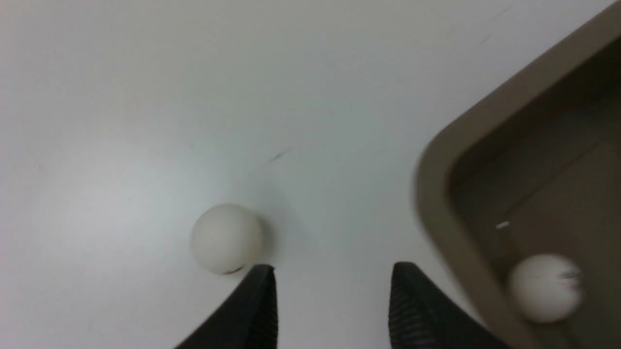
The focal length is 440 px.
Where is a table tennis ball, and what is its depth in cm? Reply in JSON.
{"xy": [544, 281], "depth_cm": 24.2}
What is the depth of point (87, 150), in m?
0.274
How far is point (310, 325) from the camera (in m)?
0.276
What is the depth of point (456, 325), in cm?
8.3
